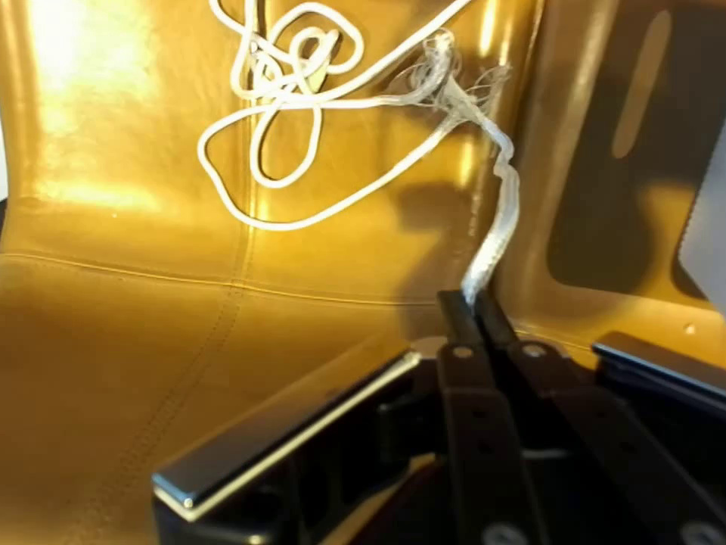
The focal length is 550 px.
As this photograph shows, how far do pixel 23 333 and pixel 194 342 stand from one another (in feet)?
0.412

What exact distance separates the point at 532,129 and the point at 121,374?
35.5 cm

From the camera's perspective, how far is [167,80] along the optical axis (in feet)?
1.496

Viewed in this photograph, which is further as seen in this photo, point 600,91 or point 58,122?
point 58,122

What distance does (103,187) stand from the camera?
484mm

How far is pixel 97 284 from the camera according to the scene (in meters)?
0.477

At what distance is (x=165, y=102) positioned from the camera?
1.515 ft

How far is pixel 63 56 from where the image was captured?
0.455 meters

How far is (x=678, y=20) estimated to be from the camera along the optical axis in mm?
388

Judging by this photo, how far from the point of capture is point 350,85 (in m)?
0.426

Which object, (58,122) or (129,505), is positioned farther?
(58,122)

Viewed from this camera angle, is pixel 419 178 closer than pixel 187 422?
No

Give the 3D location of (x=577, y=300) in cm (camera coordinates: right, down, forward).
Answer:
(17.7, 2.3, 45.5)

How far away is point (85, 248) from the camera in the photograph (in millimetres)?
484

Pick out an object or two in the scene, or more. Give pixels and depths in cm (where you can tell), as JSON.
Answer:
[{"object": "tan chair", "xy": [141, 166], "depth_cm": 47.9}, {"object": "white cord", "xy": [508, 197]}]

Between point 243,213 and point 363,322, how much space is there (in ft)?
0.456

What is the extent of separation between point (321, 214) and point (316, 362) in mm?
125

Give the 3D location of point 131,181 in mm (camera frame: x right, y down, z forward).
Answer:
(-199, -79, 482)
